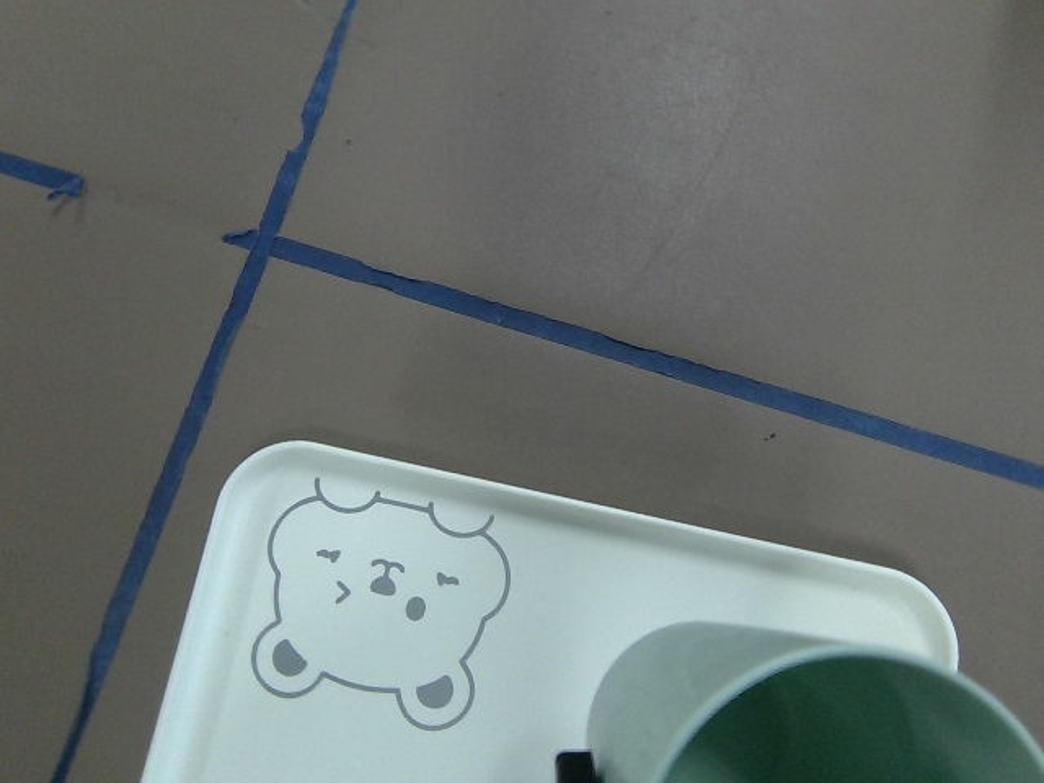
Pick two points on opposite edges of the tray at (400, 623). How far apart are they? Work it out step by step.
Physical size ≈ 31.2 cm
Edge pixels: (188, 612), (945, 612)
Size in the image = 945 - 188 = 757 px
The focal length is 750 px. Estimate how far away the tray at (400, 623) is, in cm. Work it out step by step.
Distance = focal length * physical size / size in the image = 750 * 31.2 / 757 = 30.9 cm
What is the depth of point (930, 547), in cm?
32.3
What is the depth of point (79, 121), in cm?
34.9
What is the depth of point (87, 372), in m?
0.332
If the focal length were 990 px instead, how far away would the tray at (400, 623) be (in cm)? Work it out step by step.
Distance = focal length * physical size / size in the image = 990 * 31.2 / 757 = 40.8 cm
